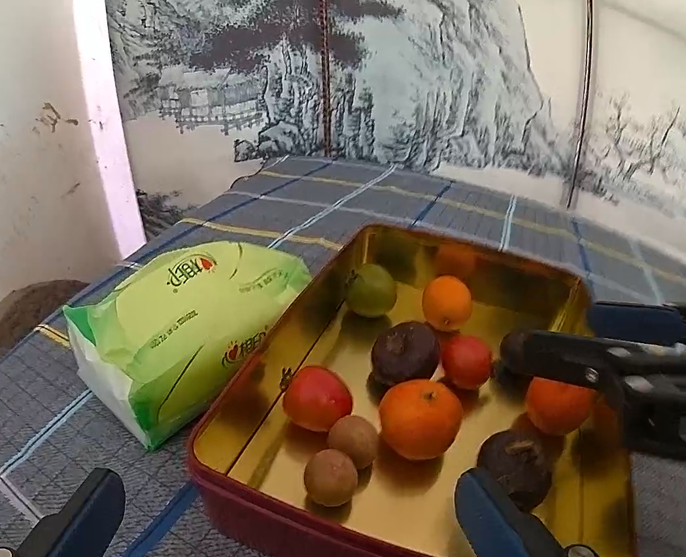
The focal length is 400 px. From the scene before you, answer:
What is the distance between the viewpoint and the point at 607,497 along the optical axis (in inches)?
6.18

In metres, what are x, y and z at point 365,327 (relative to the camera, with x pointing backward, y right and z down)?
(-0.275, 0.016, 0.034)

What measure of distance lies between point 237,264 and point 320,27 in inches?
24.93

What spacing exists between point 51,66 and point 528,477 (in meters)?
1.055

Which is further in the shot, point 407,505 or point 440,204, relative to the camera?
point 440,204

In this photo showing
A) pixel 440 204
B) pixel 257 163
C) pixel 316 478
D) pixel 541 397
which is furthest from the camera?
pixel 257 163

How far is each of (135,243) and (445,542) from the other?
1059mm

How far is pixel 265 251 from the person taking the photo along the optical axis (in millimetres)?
251

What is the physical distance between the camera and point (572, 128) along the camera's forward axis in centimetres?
64.8

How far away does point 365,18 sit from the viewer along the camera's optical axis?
631 millimetres

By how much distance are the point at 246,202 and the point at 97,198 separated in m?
0.631

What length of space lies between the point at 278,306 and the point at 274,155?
2.127 ft

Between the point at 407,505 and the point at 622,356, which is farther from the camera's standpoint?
the point at 407,505

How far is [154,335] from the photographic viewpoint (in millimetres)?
174

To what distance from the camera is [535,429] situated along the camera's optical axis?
20.2 centimetres

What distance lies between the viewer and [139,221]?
948mm

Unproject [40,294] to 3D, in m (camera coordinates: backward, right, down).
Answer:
(-0.691, -0.641, 0.005)

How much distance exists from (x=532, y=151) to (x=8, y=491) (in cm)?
85.8

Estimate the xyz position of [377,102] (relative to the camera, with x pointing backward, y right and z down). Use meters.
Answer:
(-0.715, 0.071, -0.335)

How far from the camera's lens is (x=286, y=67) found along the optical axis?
704 millimetres

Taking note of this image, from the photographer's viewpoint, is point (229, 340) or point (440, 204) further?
point (440, 204)

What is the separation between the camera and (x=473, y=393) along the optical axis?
0.743ft

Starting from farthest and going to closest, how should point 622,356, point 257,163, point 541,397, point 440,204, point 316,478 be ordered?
point 257,163 → point 440,204 → point 541,397 → point 316,478 → point 622,356
